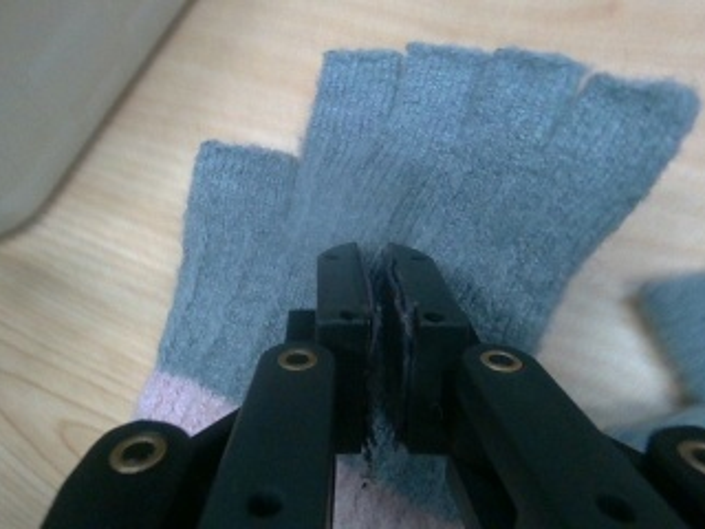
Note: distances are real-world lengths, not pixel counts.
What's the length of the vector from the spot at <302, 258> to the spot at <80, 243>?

12.1 centimeters.

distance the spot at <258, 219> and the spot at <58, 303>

10.7 centimeters.

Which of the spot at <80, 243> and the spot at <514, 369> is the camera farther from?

The spot at <80, 243>.

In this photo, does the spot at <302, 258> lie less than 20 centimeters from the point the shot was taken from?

Yes.

